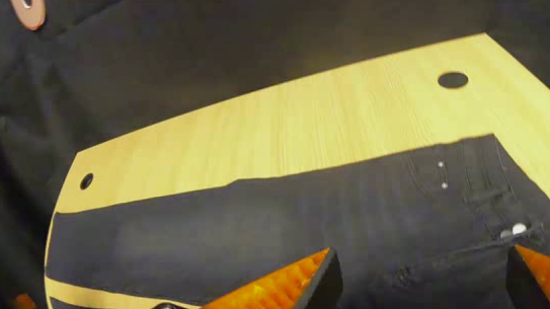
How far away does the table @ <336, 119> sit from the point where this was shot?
54.1 cm.

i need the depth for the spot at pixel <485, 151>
36.3 cm.

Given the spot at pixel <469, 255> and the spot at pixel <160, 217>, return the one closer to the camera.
The spot at pixel <469, 255>.

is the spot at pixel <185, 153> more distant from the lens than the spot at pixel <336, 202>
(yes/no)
Yes.

